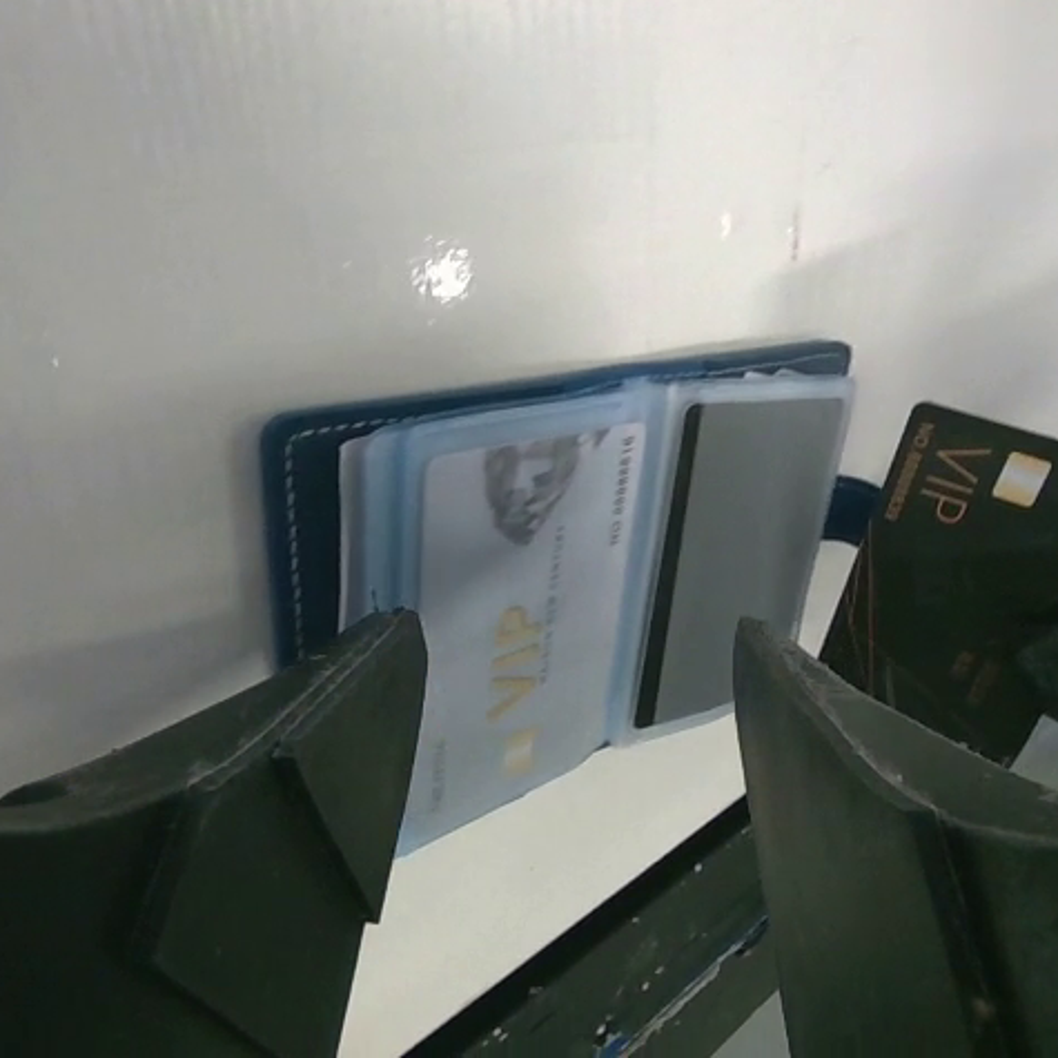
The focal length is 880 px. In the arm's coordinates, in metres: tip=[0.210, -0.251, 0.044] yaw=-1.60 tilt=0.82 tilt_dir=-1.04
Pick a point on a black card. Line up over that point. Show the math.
Black card: at (1010, 533)
Spot straight below the gripper: (468, 554)
Gap right in the image ≈ 0.097 m
Gap up in the image ≈ -0.006 m, ignoring height (the point only appears above the landing spot because of the viewpoint)
Image right, in the arm's axes = (cos(yaw), sin(yaw)) = (cos(-1.60), sin(-1.60)) = (-0.029, -1.000)
Image up, in the arm's axes = (-sin(yaw), cos(yaw)) = (1.000, -0.029)
Move = gap right × image right + gap up × image up = 0.097 × (-0.029, -1.000) + (-0.006) × (1.000, -0.029) = (-0.009, -0.097) m
Target = tip + move = (0.210, -0.251) + (-0.009, -0.097) = (0.201, -0.348) m
Length of the move = √((-0.009)² + (-0.097)²) = 0.097 m
Lined up before moving (within 0.02 m)? 0.097 ≥ 0.02, so no
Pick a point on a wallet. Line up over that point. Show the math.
Wallet: at (580, 529)
Spot straight below the gripper: (468, 554)
Gap right in the image ≈ 0.028 m
Gap up in the image ≈ -0.004 m
Image right, in the arm's axes = (cos(yaw), sin(yaw)) = (cos(-1.60), sin(-1.60)) = (-0.029, -1.000)
Image up, in the arm's axes = (-sin(yaw), cos(yaw)) = (1.000, -0.029)
Move = gap right × image right + gap up × image up = 0.028 × (-0.029, -1.000) + (-0.004) × (1.000, -0.029) = (-0.005, -0.028) m
Target = tip + move = (0.210, -0.251) + (-0.005, -0.028) = (0.205, -0.279) m
Length of the move = √((-0.005)² + (-0.028)²) = 0.028 m
Lined up before moving (within 0.02 m)? 0.028 ≥ 0.02, so no
